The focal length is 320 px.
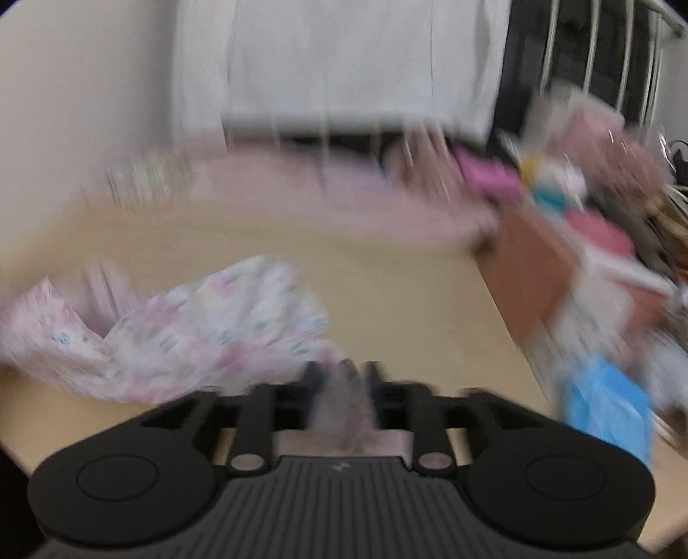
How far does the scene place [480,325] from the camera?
377 millimetres

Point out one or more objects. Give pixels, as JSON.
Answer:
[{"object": "pink floral cotton garment", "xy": [180, 331]}]

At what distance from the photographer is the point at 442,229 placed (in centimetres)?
54.1

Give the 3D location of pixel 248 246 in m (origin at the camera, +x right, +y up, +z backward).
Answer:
(-0.147, 0.072, -0.481)

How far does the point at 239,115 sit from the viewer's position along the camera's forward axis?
2.181 feet

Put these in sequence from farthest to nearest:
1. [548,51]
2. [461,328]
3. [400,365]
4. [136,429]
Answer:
[548,51] > [461,328] > [400,365] > [136,429]

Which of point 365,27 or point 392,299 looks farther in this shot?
point 365,27

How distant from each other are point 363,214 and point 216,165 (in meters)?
0.39

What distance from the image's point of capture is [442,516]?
41 millimetres

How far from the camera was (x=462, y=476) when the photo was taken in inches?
2.10

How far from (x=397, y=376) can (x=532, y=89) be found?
75.8 centimetres

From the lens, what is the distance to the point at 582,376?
0.26 m

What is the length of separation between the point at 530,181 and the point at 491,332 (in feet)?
0.75

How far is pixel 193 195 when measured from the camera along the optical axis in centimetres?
55.6

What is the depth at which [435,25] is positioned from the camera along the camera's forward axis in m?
0.47

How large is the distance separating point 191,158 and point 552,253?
2.771ft

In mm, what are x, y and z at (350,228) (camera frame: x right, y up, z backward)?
(11, 110, -543)

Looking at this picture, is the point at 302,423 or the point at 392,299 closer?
the point at 302,423
